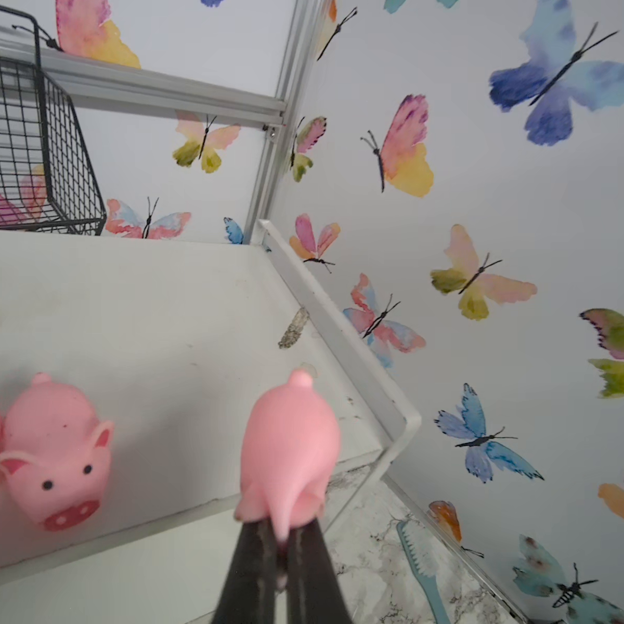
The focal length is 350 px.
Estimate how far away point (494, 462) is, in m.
0.51
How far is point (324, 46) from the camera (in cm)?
51.3
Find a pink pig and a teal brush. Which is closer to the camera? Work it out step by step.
Pink pig: at (55, 460), depth ≈ 10.9 cm
Teal brush: at (412, 534), depth ≈ 52.7 cm
Compare the depths: 10.9 < 52.7
Answer: pink pig
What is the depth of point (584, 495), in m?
0.44
